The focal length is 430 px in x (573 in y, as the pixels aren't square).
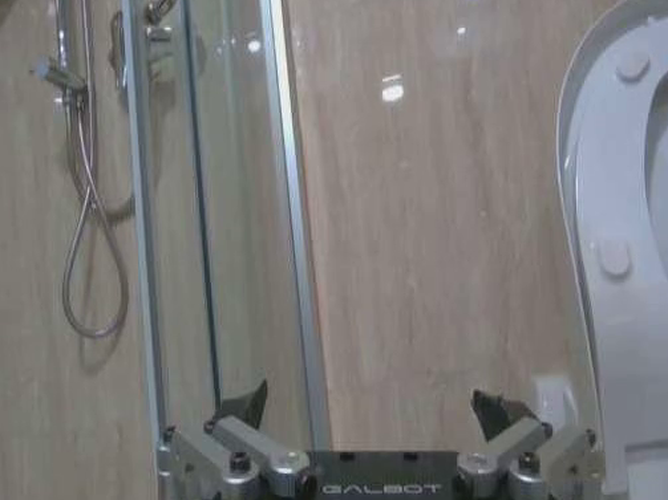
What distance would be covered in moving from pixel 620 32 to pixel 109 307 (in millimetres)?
1028

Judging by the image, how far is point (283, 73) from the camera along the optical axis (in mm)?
900

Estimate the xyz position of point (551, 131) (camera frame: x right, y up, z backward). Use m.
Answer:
(0.419, 0.171, -0.808)

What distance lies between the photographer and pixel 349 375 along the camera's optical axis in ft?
2.702

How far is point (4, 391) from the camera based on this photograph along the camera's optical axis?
100.3 centimetres

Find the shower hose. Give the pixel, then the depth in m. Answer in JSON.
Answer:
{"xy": [88, 208], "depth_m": 0.986}

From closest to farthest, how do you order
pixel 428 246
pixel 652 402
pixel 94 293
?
pixel 652 402
pixel 428 246
pixel 94 293

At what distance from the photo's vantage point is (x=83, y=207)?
0.981 m

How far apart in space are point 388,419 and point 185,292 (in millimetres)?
464

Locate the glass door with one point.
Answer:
(211, 183)

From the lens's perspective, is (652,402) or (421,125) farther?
(421,125)

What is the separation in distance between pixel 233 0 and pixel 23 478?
2.968 ft

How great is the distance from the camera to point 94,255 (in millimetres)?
983

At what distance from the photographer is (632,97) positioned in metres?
0.527

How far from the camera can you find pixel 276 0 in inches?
36.30

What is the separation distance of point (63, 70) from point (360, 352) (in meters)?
0.763

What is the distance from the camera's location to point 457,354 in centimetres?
79.0

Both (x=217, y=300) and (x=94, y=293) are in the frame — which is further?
(x=94, y=293)

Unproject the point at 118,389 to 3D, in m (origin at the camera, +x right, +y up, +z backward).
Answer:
(-0.470, -0.229, -0.950)
